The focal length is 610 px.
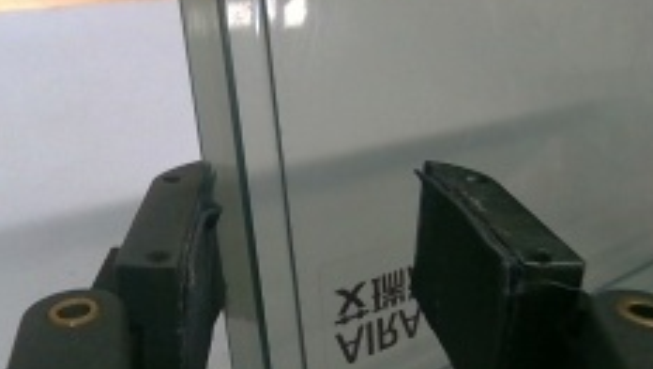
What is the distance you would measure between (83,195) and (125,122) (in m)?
0.028

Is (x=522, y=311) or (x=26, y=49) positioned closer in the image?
(x=522, y=311)

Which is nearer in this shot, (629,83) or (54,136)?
(54,136)

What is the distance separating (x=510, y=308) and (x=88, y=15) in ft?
0.548

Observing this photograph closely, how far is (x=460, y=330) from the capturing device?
91 millimetres

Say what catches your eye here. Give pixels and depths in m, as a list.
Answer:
- lid (505, 122): 0.167 m

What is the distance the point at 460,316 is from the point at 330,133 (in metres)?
0.049

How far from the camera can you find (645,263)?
0.705ft

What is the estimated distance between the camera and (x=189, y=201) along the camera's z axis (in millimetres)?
91

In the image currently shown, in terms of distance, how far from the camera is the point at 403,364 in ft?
0.476

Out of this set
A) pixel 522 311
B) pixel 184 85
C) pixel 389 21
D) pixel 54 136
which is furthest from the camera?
pixel 184 85

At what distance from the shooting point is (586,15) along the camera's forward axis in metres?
0.180

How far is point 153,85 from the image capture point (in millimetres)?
186

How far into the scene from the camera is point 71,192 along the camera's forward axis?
15.5 cm

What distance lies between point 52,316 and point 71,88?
0.123 meters

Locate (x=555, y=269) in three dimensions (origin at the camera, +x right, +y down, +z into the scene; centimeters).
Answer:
(2.7, 1.0, 7.6)

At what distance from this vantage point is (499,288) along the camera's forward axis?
0.079 m

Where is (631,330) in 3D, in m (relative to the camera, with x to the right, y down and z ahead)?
(0.033, 0.016, 0.070)
